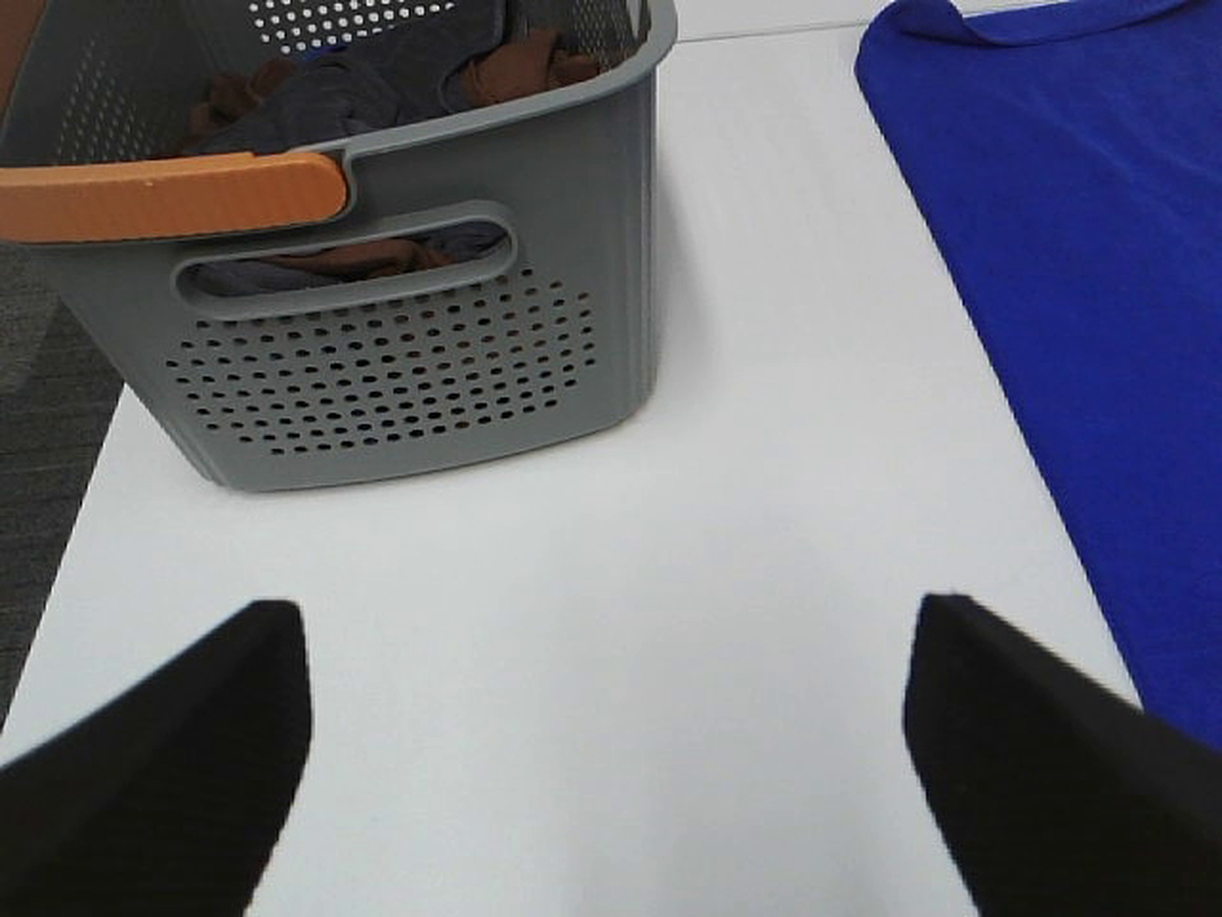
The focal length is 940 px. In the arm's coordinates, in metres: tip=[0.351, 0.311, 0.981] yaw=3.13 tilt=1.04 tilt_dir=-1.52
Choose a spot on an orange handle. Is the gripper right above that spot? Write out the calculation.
Orange handle: at (172, 191)
Spot straight below the gripper: below the image
Offset right in the image: about -0.141 m
Offset up in the image: about 0.188 m
Image right, in the arm's axes = (cos(yaw), sin(yaw)) = (cos(3.13), sin(3.13)) = (-1.000, 0.012)
Image up, in the arm's axes = (-sin(yaw), cos(yaw)) = (-0.012, -1.000)
Move = offset right * image right + offset up * image up = -0.141 * (-1.000, 0.012) + 0.188 * (-0.012, -1.000) = (0.139, -0.190) m
Goal = tip + move = (0.351, 0.311) + (0.139, -0.190) = (0.490, 0.121) m
Length of the move = sqrt(0.139^2 + (-0.190)^2) = 0.235 m
Lined up (within 0.02 m)? 0.235 >= 0.02, so no
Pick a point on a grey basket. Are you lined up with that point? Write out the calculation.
Grey basket: at (401, 365)
Spot straight below the gripper: below the image
Offset right in the image: about -0.097 m
Offset up in the image: about 0.205 m
Image right, in the arm's axes = (cos(yaw), sin(yaw)) = (cos(3.13), sin(3.13)) = (-1.000, 0.012)
Image up, in the arm's axes = (-sin(yaw), cos(yaw)) = (-0.012, -1.000)
Move = offset right * image right + offset up * image up = -0.097 * (-1.000, 0.012) + 0.205 * (-0.012, -1.000) = (0.095, -0.206) m
Goal = tip + move = (0.351, 0.311) + (0.095, -0.206) = (0.446, 0.105) m
Length of the move = sqrt(0.095^2 + (-0.206)^2) = 0.227 m
Lined up (within 0.02 m)? 0.227 >= 0.02, so no
